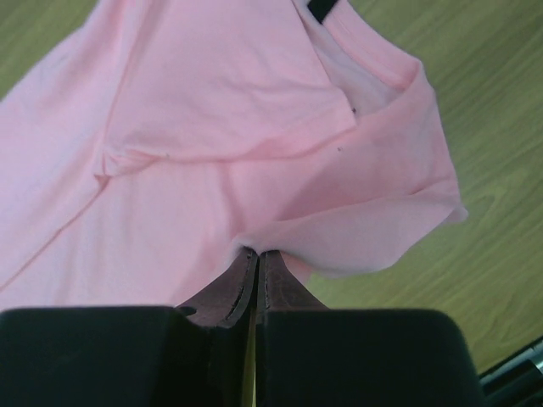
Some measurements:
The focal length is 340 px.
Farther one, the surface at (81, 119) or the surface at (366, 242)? The surface at (81, 119)
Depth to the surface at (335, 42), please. 0.238 m
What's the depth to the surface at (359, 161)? 0.250 m
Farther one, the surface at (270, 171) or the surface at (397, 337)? The surface at (270, 171)
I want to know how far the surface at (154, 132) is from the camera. 0.259 m
